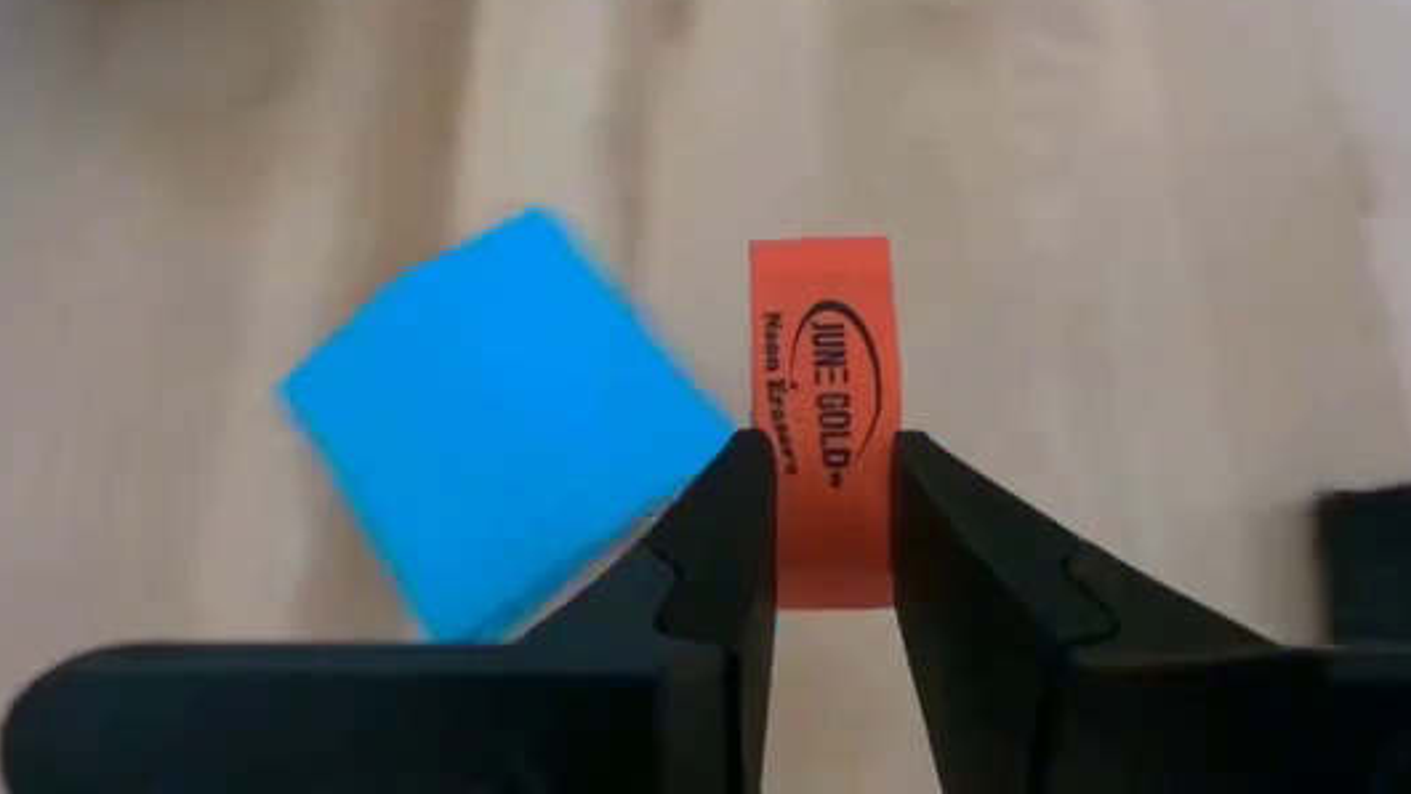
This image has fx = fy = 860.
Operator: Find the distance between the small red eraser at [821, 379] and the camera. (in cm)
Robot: roughly 10.0 cm
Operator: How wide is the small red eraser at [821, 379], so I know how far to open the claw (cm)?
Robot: roughly 1.7 cm
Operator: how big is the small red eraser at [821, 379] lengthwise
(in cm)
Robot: roughly 4.3 cm
